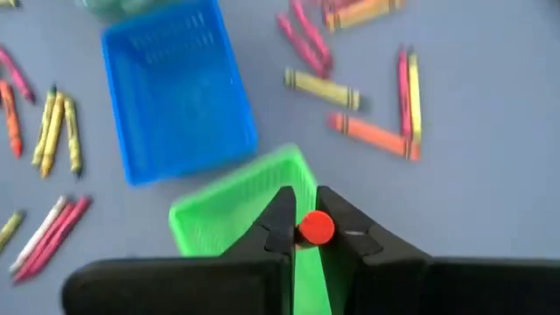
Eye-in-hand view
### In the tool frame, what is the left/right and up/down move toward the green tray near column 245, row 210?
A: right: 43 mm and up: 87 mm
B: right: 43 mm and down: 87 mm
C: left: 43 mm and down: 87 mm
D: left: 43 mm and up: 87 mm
C

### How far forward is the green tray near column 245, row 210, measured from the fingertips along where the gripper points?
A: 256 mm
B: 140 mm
B

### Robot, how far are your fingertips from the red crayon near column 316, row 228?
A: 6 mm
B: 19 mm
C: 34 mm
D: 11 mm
C

